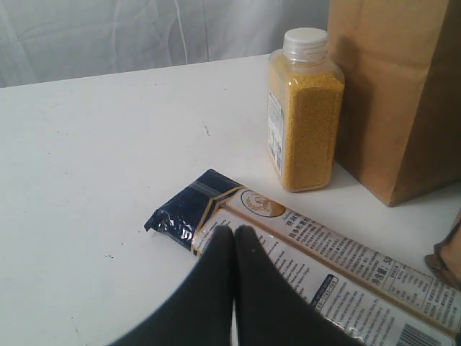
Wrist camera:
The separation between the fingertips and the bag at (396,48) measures twenty-four centimetres.
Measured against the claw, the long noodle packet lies right.
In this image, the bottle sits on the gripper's right.
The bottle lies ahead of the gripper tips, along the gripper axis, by twenty centimetres.
